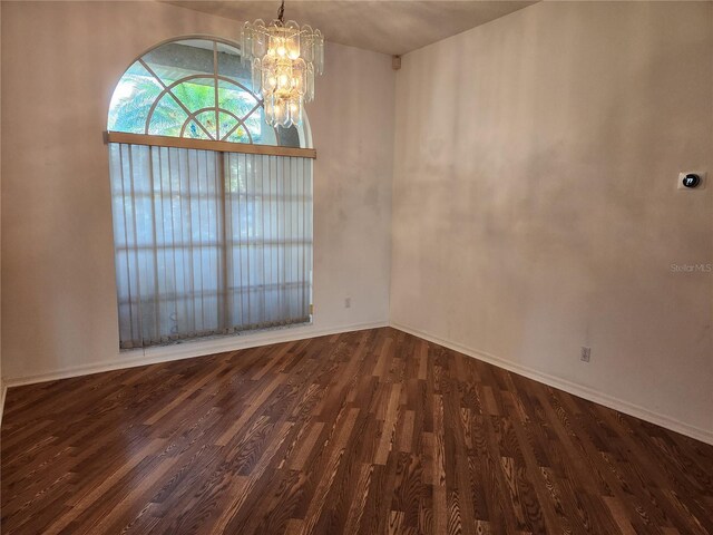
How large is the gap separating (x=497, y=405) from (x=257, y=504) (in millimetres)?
1875

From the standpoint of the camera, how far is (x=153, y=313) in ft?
12.9

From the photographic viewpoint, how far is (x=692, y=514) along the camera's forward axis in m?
2.14

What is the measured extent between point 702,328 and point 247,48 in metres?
3.29

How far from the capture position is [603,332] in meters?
3.30

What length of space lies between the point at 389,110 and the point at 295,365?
9.68ft

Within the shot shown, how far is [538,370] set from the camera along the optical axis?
3.75 metres

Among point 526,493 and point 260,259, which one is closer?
point 526,493

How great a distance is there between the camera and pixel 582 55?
10.8 ft

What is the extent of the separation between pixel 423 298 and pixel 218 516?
3210mm

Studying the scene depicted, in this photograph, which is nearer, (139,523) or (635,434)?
(139,523)

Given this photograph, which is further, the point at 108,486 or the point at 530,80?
the point at 530,80

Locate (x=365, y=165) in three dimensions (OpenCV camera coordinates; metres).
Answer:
(0.10, -1.12, 4.96)

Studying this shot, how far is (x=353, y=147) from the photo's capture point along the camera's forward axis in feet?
15.9

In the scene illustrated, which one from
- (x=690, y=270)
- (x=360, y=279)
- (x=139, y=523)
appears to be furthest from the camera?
(x=360, y=279)

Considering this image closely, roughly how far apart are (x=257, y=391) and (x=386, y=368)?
1.14 m

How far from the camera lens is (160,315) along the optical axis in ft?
13.0

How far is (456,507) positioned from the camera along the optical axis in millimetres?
2162

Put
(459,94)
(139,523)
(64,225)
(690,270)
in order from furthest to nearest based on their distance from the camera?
(459,94), (64,225), (690,270), (139,523)

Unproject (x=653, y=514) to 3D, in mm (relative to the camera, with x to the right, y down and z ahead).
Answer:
(1406, 1169, 2139)

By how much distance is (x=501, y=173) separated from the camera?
397 centimetres

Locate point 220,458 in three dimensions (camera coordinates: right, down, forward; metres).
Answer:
(-0.76, 1.07, 2.53)

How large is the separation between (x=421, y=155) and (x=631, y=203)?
2195 millimetres
